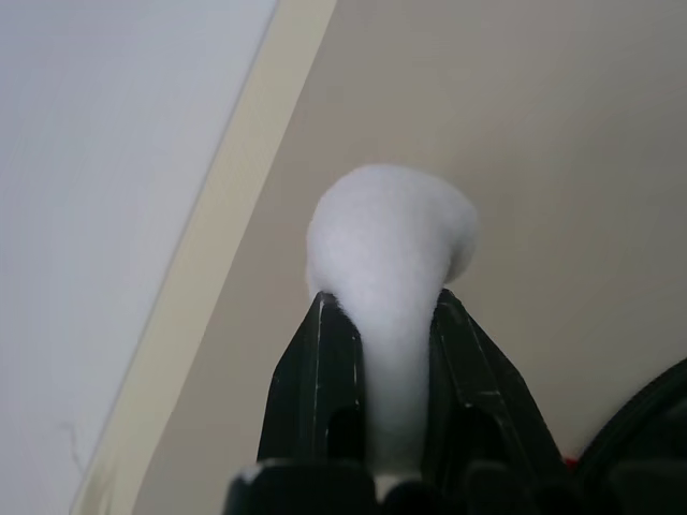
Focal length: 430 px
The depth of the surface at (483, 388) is 6.1 cm.
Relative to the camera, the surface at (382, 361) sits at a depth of 6.6 cm.
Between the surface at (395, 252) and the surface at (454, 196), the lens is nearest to the surface at (395, 252).
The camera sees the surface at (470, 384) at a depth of 6.1 cm.
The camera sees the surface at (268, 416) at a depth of 6.0 cm.
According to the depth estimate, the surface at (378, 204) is 7.8 cm from the camera.
